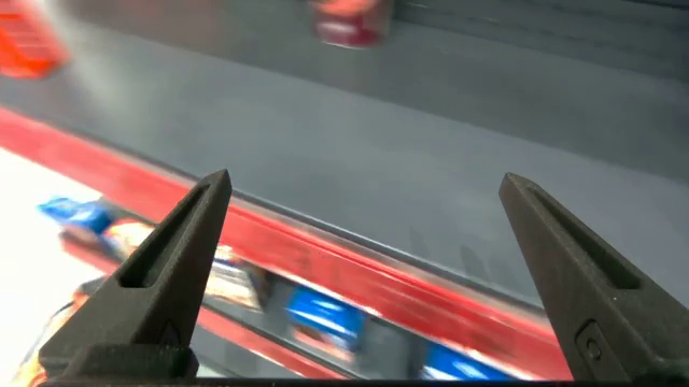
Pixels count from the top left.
Query: distance from camera to point (466, 99)? Answer in inches.
Result: Point (466, 99) sits about 13.6 in away.
Query: Calculate the distance from point (645, 100) to point (483, 124). Answer in inches.
Result: It comes to 6.8 in.
Query: depth of point (449, 218) relative to point (183, 214), how much more
Answer in inches.
Result: Looks like 6.5 in.
